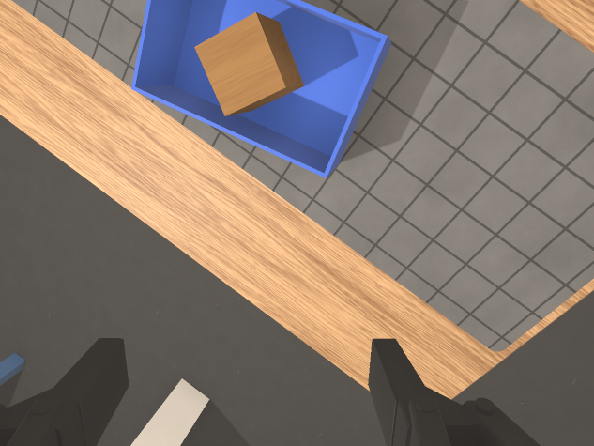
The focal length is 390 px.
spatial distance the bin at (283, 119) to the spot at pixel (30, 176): 137.4 cm
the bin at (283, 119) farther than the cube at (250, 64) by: 6.3 cm
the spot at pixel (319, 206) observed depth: 37.6 cm
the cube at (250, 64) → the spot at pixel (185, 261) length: 110.9 cm
